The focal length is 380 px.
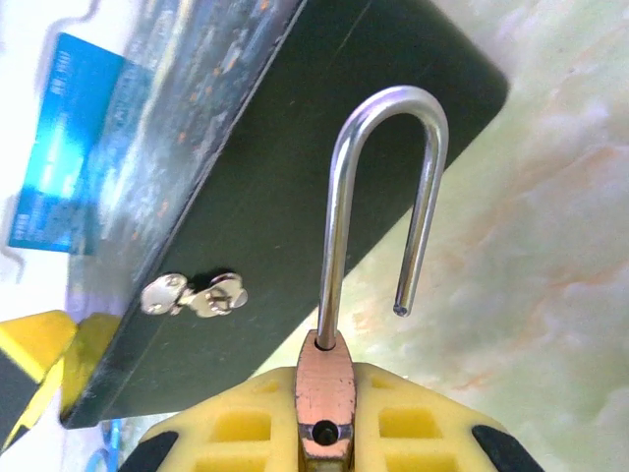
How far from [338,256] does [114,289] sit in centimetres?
11.8

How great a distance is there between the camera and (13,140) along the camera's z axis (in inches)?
10.16

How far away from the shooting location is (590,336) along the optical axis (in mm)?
103

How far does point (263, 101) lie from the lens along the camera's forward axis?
97 millimetres

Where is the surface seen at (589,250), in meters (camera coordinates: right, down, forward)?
(0.077, 0.004, 0.107)

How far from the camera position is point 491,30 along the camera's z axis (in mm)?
142

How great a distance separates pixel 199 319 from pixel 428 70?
124 millimetres

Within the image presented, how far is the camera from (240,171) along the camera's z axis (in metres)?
0.110

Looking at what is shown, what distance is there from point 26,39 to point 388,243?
24.6cm

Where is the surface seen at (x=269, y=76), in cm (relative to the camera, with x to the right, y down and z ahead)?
(-1.2, -3.9, 9.3)

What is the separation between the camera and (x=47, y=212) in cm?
29.9

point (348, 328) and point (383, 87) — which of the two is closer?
point (383, 87)

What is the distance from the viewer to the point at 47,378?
17.3 cm

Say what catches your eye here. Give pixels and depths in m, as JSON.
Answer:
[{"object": "shackle", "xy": [334, 226], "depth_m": 0.075}, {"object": "padlock", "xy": [324, 393], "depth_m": 0.075}, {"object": "latch", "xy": [194, 294], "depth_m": 0.139}]

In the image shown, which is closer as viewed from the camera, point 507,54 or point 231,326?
point 507,54

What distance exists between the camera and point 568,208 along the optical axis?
0.370 feet

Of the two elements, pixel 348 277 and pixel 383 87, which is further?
pixel 348 277

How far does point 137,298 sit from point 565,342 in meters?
0.137
